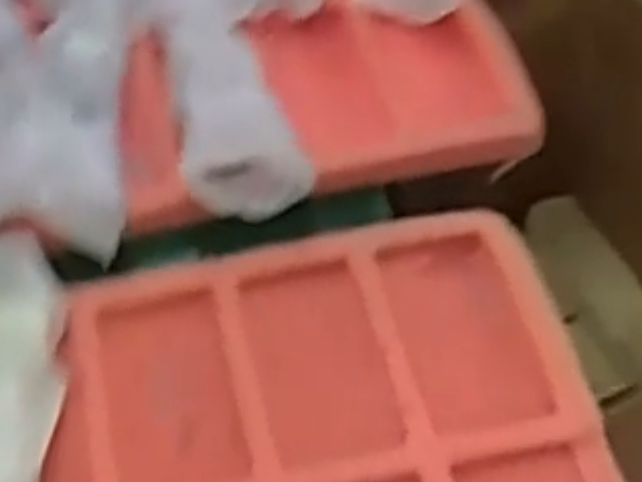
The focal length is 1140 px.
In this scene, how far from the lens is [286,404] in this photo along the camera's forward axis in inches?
26.12

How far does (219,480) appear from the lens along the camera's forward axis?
637 millimetres

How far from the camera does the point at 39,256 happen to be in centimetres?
65.6

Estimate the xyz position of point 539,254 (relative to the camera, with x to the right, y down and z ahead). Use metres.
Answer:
(0.274, 0.016, 1.464)

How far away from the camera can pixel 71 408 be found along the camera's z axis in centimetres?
66.5

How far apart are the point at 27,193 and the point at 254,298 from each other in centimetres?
15.8

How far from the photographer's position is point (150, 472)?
2.094 ft

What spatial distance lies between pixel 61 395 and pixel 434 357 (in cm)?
22.2

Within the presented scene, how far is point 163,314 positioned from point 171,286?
0.080ft

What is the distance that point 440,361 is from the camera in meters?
0.689

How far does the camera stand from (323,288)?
0.716 meters

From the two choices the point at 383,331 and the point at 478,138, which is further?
the point at 478,138

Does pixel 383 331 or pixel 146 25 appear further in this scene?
pixel 146 25

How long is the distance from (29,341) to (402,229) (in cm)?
24.7

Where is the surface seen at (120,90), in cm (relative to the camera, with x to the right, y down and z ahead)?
(-13.5, -10.2, 76.3)

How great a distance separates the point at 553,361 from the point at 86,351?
0.923ft

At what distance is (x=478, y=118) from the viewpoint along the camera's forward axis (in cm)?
78.9

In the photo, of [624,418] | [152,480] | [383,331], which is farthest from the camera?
[624,418]

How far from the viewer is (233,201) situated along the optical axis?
2.374 feet

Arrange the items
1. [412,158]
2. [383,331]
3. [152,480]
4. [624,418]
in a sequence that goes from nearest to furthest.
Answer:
[152,480] → [383,331] → [412,158] → [624,418]

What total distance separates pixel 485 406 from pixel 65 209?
0.279 m

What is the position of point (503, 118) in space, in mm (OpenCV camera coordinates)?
(124, -84, 789)

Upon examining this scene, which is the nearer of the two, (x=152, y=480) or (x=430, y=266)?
(x=152, y=480)
